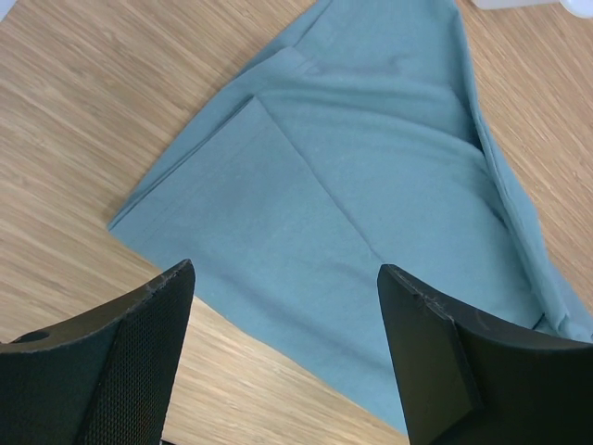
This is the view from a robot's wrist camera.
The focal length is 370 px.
Checking the point at (x=395, y=400) against the point at (x=307, y=67), the farther from the camera turns out to be the point at (x=395, y=400).
The range from the camera to the point at (x=382, y=205) is 34.5 cm.
The point at (x=365, y=296) is at a depth of 35.3 cm.
